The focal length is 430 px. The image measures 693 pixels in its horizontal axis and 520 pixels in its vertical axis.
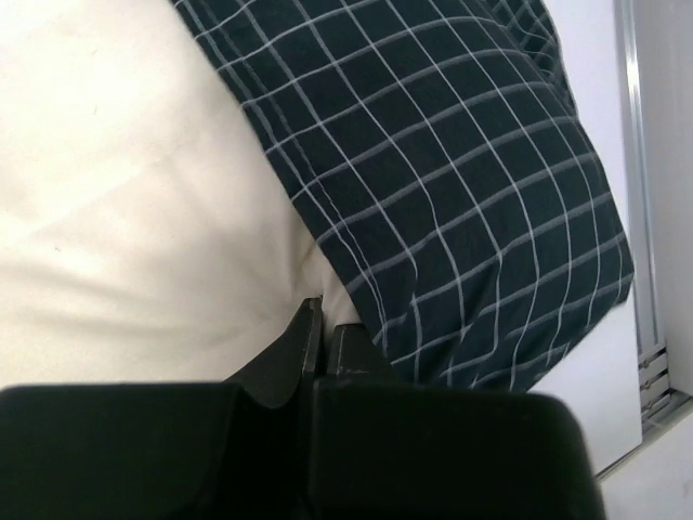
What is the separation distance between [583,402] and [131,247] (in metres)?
0.437

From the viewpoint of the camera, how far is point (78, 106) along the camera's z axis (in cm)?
18.4

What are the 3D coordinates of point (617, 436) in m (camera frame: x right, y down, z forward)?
(0.299, 0.187, 0.457)

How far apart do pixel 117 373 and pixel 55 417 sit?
0.185 m

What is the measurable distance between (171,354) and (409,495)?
19.4 cm

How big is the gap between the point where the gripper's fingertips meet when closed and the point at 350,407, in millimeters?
117

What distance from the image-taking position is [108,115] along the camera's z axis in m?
0.188

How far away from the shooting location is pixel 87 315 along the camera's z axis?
0.187 metres

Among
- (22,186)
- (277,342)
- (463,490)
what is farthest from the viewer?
(22,186)

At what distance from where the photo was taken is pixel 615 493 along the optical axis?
0.463 meters

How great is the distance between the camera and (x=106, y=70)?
0.187m

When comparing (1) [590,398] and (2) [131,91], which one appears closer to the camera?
(2) [131,91]

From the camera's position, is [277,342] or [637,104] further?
[637,104]

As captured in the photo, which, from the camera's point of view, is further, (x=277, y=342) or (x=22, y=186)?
(x=22, y=186)

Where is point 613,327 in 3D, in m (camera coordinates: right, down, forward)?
(0.278, 0.065, 0.433)

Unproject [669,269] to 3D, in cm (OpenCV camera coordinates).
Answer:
(37.0, 0.5, 47.5)

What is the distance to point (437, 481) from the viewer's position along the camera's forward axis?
0.030 m

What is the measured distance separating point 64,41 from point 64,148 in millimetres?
46

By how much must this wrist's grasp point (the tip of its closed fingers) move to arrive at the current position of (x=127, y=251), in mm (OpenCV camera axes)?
(-92, -22, 41)

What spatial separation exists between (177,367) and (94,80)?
5.31 inches

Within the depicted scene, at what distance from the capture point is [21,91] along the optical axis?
17.8cm

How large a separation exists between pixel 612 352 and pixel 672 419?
16.6cm

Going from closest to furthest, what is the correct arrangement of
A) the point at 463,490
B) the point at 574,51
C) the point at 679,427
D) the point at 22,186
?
1. the point at 463,490
2. the point at 22,186
3. the point at 574,51
4. the point at 679,427

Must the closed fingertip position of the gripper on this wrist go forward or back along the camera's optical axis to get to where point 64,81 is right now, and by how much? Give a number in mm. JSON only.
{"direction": "forward", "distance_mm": 33}

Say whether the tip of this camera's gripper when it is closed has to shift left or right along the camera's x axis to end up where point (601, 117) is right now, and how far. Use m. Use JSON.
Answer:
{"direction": "right", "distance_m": 0.240}

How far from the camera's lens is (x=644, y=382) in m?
0.502

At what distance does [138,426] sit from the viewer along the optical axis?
0.105ft
